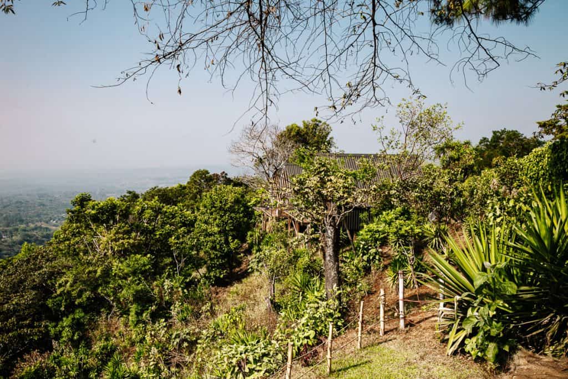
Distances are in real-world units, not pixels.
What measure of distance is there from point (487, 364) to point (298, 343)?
336 cm

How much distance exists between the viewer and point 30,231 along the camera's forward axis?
74875mm

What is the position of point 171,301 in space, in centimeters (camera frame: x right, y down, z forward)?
(-510, 504, 1390)

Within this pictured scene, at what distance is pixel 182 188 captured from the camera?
106 feet

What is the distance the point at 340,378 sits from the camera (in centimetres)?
467

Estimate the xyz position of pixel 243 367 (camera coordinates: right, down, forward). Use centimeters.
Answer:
(-77, 341, 589)

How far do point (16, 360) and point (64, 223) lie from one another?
23.7 ft

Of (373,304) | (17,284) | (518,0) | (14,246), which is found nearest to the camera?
(518,0)

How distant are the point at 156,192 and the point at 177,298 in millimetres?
19072

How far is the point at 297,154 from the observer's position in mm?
9797

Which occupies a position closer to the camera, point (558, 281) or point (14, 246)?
point (558, 281)

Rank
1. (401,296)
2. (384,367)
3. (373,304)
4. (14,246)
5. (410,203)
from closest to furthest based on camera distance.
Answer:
(384,367) → (401,296) → (373,304) → (410,203) → (14,246)

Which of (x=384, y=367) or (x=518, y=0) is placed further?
(x=384, y=367)

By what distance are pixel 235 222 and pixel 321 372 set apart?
1287 centimetres

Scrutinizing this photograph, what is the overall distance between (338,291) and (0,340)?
13373mm

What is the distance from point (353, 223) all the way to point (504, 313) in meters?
13.8

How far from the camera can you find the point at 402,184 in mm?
9961

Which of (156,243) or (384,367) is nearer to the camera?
(384,367)

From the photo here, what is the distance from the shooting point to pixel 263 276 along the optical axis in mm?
13109

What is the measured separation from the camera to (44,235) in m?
64.8

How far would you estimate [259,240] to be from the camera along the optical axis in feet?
49.1

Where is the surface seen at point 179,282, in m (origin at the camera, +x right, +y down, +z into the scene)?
(-4.77, 4.25, 14.11)

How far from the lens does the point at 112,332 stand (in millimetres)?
13438
